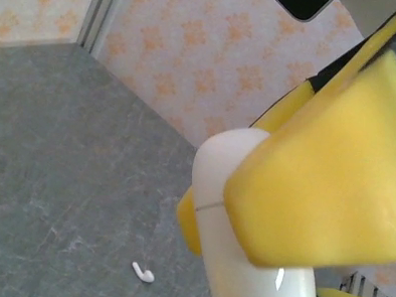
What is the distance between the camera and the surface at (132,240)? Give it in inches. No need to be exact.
20 inches.
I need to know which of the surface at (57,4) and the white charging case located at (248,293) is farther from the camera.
The surface at (57,4).
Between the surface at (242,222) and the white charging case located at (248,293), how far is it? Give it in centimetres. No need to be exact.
2 centimetres.
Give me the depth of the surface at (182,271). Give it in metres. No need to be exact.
0.52 metres.
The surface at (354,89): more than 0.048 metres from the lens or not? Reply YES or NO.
YES.
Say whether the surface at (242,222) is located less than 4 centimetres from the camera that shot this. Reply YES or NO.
NO.
